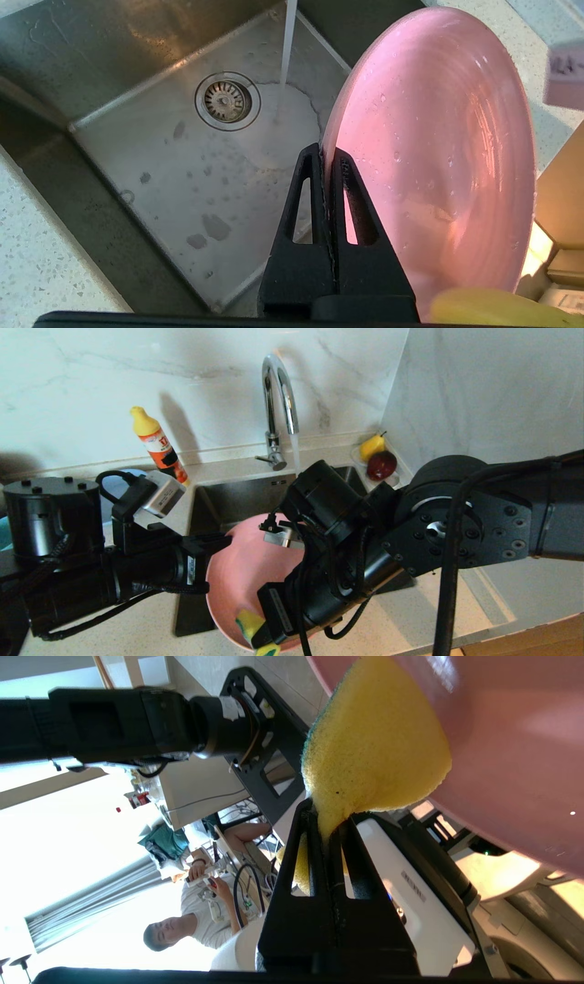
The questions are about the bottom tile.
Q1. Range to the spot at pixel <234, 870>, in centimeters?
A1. 186.8

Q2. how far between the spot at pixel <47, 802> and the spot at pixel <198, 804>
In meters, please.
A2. 2.432

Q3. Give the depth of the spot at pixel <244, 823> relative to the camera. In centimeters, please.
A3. 225.0

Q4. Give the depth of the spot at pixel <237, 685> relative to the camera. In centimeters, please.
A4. 44.3

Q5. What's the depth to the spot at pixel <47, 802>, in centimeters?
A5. 301.0

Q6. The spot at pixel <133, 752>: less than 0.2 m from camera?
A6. no

